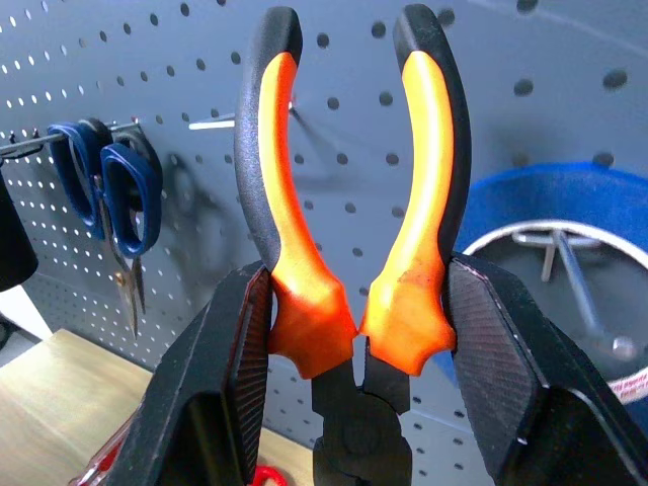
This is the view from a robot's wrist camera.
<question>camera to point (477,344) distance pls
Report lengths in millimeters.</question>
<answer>Roughly 78 millimeters</answer>
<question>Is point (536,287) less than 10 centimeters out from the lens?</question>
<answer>No</answer>
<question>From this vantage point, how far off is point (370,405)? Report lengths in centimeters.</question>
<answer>Roughly 8.4 centimeters</answer>
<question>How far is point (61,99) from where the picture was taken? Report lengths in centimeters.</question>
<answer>Roughly 28.2 centimeters</answer>
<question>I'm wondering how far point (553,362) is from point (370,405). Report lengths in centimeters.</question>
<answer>Roughly 3.7 centimeters</answer>
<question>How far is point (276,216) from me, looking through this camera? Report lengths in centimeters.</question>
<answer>Roughly 8.7 centimeters</answer>
